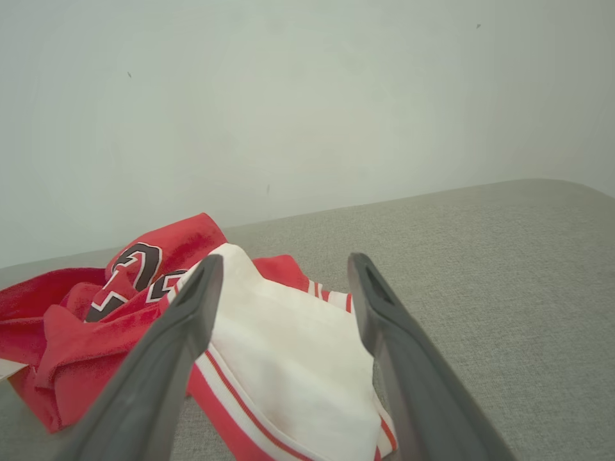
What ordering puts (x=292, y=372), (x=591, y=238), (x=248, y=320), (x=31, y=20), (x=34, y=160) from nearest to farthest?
1. (x=292, y=372)
2. (x=248, y=320)
3. (x=591, y=238)
4. (x=31, y=20)
5. (x=34, y=160)

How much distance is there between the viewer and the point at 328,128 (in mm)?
535

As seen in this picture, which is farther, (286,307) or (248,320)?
(286,307)

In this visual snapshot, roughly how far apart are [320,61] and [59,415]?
0.517 m

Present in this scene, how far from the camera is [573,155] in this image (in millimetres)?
546

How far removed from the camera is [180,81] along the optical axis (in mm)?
503

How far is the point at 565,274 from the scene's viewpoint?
0.251 metres

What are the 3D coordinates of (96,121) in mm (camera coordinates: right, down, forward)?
(-375, -193, 534)

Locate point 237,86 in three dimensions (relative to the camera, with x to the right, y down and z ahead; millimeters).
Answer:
(-114, -236, 506)

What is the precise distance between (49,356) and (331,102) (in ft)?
1.585

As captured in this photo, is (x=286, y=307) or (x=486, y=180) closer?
(x=286, y=307)

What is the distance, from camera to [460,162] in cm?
55.7

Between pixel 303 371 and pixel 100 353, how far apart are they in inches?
4.83

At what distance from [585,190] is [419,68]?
28.2 cm

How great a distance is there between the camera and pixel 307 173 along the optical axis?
0.572 meters

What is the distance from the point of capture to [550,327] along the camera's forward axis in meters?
0.211

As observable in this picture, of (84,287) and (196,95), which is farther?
(196,95)

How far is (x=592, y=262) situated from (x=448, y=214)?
0.138 metres

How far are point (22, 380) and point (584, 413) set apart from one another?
34.0 centimetres

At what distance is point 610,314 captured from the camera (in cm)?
21.1

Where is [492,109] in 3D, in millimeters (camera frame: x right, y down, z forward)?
(301, -197, 515)

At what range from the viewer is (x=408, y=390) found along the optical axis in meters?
0.065

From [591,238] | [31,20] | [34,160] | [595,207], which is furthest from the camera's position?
[34,160]
